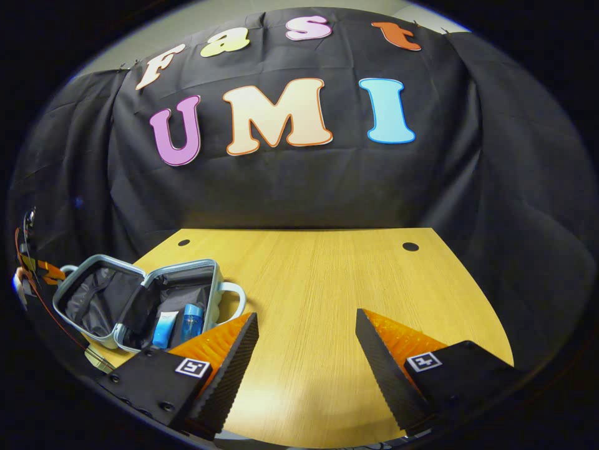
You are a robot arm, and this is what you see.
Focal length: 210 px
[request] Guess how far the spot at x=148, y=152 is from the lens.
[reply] Roughly 25 inches.
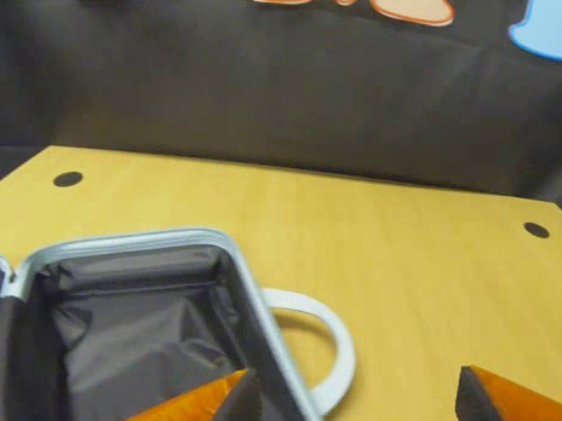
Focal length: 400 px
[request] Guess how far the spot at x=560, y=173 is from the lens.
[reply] Roughly 26 inches.
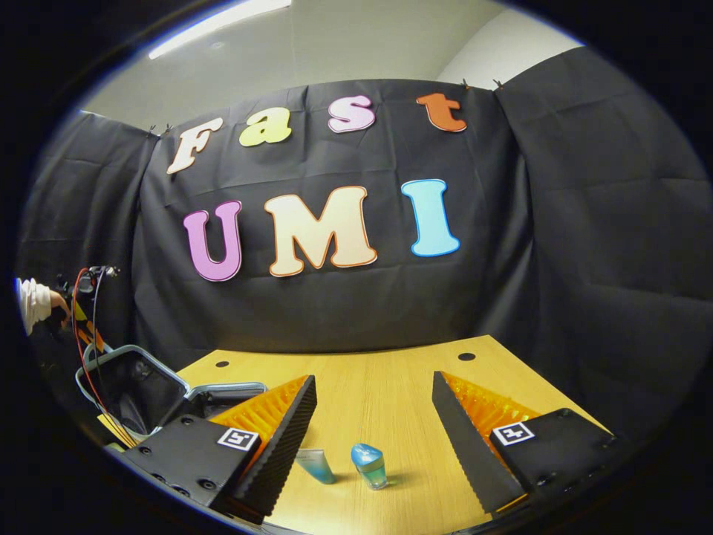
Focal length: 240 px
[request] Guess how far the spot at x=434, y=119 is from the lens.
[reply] Roughly 33 inches.
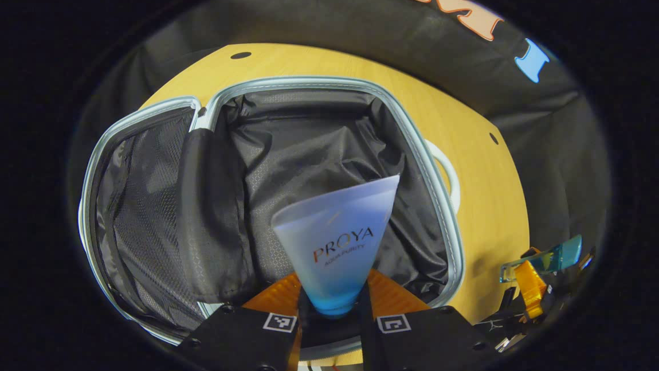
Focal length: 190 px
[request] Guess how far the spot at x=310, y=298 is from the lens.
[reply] Roughly 4 inches.
